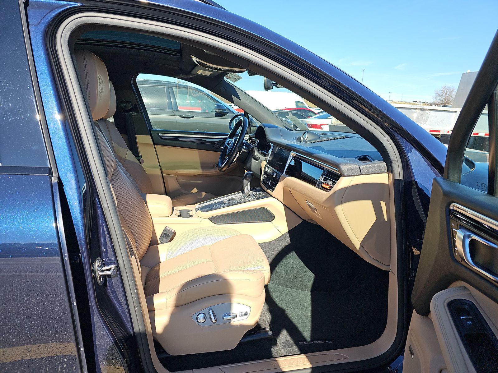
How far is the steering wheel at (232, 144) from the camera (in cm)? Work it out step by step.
Opposite edges: (246, 117), (221, 172)
Actual span ≈ 37.0 cm
Span in the image = √((246 − 221)² + (172 − 117)²) = 60 px
Focal length ≈ 330 px
Depth = focal length × actual span / span in the image = 330 × 37.0 / 60 = 203.5 cm
